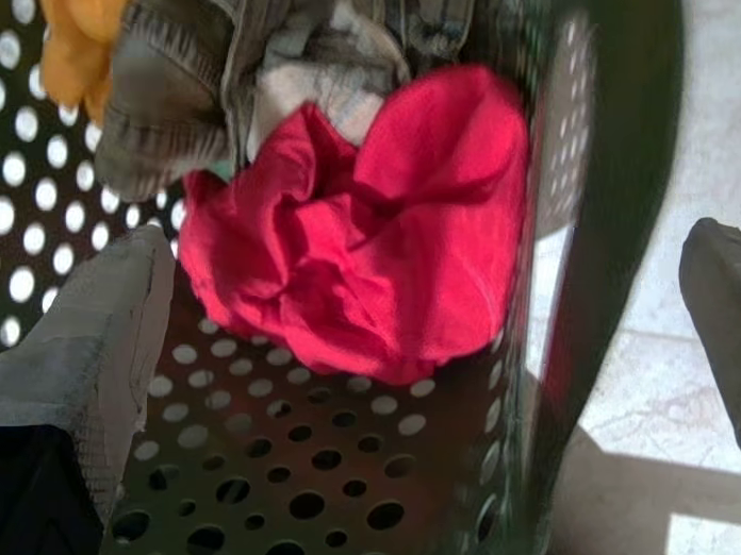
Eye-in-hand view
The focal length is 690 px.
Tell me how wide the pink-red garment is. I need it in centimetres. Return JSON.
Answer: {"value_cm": 17.7}
